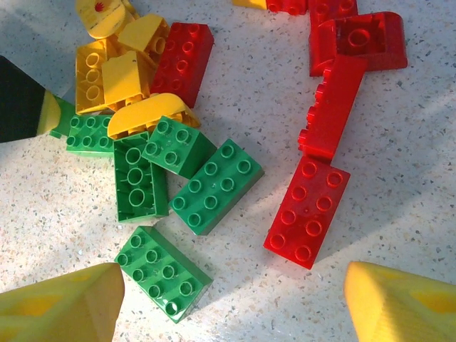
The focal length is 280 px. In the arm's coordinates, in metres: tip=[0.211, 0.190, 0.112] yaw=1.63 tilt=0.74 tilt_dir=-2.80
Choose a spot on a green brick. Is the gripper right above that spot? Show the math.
Green brick: pixel (173, 281)
Spot straight below the gripper: (269, 260)
Gap right in the image ~ -0.062 m
Gap up in the image ~ -0.013 m
Image right, in the arm's axes = (cos(yaw), sin(yaw)) = (cos(1.63), sin(1.63)) = (-0.059, 0.998)
Image up, in the arm's axes = (-sin(yaw), cos(yaw)) = (-0.998, -0.059)
Move = gap right * image right + gap up * image up = -0.062 * (-0.059, 0.998) + (-0.013) * (-0.998, -0.059) = (0.017, -0.061) m
New position = tip + move = (0.211, 0.190) + (0.017, -0.061) = (0.228, 0.129) m
Length of the move = sqrt(0.017**2 + (-0.061)**2) = 0.063 m
Lined up (within 0.02 m)? 0.063 >= 0.02, so no
